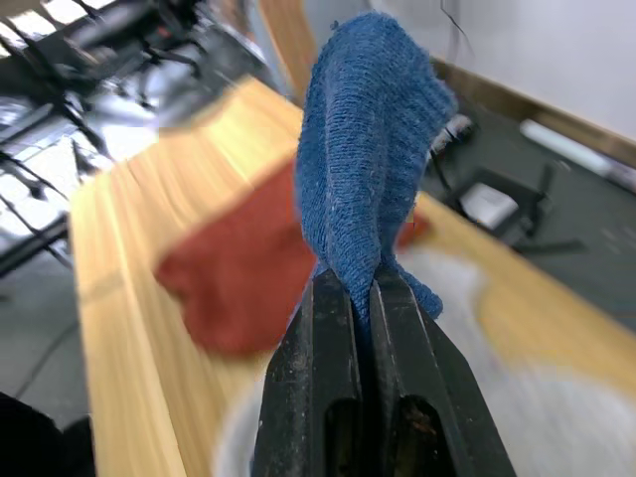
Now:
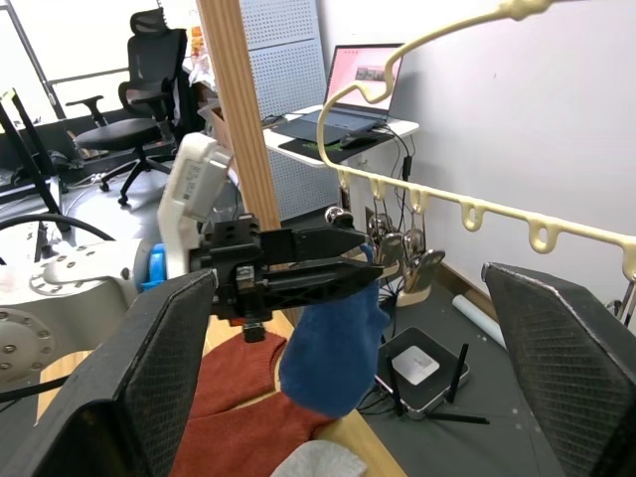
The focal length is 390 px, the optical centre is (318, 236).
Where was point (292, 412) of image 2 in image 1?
hidden
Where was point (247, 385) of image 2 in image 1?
hidden
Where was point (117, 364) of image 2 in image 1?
on the gripper
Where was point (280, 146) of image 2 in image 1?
out of view
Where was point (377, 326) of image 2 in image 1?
moved
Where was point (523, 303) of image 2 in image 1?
on the gripper
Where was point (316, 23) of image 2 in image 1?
out of view
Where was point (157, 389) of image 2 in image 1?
on the gripper
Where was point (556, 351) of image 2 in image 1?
on the gripper
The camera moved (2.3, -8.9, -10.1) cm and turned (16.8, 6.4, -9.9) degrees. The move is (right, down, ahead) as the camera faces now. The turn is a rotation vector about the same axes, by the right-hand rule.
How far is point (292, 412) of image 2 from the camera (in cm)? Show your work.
Match in image 1: hidden, so can't triangulate
Estimated depth ≈ 37.7 cm
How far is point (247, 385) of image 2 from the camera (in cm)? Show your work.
Match in image 1: hidden, so can't triangulate
Estimated depth ≈ 41.1 cm
